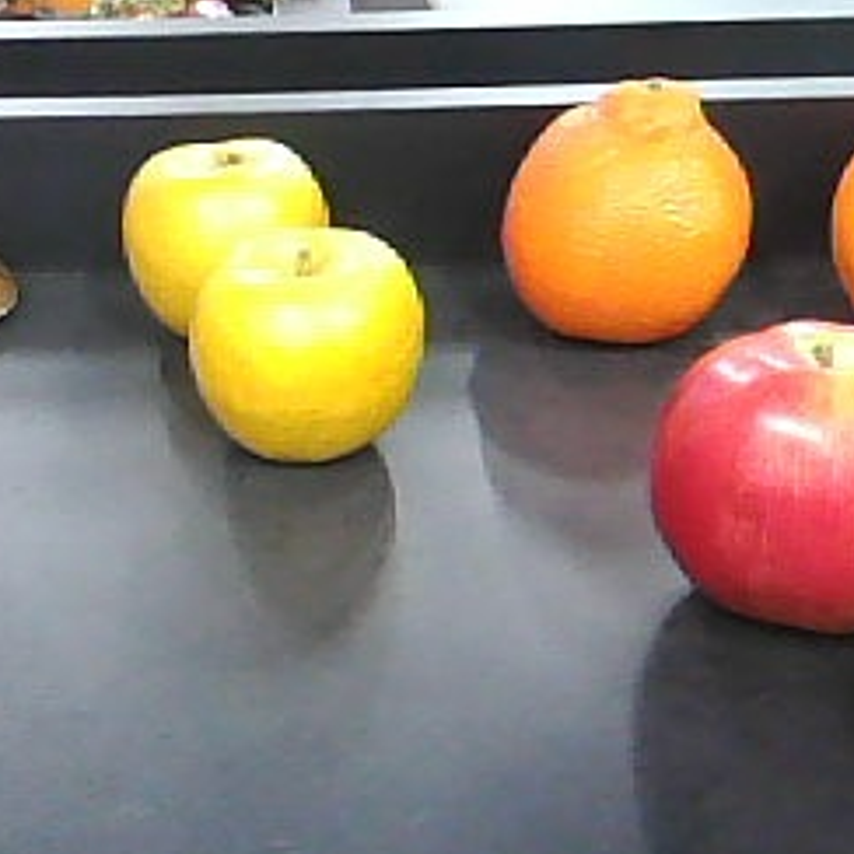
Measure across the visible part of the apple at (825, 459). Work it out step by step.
True size ≈ 8.9 cm
Opposite edges: (804, 629), (842, 327)
Apparent size = sqrt((842 - 804)^2 + (629 - 327)^2) = 304 px
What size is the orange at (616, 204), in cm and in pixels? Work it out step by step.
True size ≈ 9.8 cm
Opposite edges: (567, 112), (684, 331)
Apparent size = sqrt((684 - 567)^2 + (331 - 112)^2) = 248 px
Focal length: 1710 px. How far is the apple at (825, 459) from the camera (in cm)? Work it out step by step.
Distance from the camera = focal length * true size / apparent size = 1710 * 8.9 / 304 = 50.1 cm
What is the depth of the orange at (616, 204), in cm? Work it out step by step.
Distance from the camera = focal length * true size / apparent size = 1710 * 9.8 / 248 = 67.6 cm
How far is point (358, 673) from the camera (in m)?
0.522
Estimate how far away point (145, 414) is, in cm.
66.6
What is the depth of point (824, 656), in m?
0.520
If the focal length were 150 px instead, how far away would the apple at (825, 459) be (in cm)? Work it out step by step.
Distance from the camera = focal length * true size / apparent size = 150 * 8.9 / 304 = 4.4 cm
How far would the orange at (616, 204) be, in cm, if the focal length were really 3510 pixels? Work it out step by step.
Distance from the camera = focal length * true size / apparent size = 3510 * 9.8 / 248 = 138.7 cm
